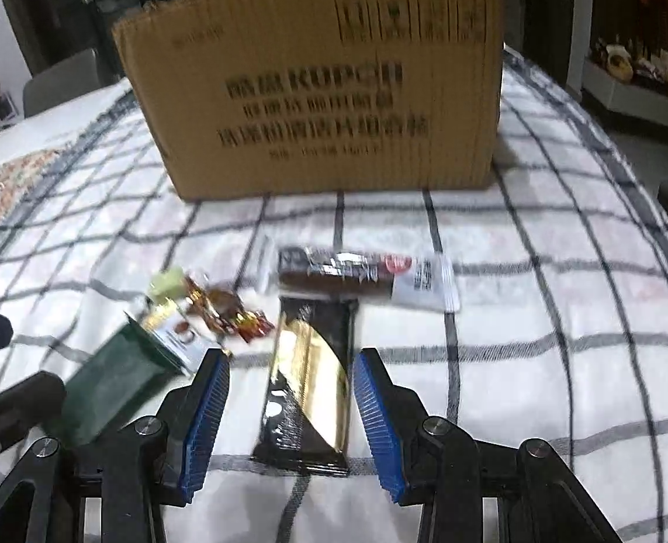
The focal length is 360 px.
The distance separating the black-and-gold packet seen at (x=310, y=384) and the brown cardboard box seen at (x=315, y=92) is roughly 16 cm.
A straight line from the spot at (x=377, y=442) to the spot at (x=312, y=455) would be 6 cm long.
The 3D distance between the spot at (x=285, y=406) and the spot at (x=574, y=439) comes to 13 cm.
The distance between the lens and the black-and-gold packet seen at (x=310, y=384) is 15 cm.
